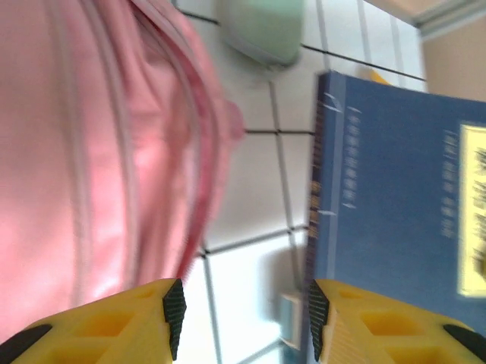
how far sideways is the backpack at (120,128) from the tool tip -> Roughly 6.5 cm left for the backpack.
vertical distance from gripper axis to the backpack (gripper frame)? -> Jog 2.9 cm up.
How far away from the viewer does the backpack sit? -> 15.5 cm, roughly.
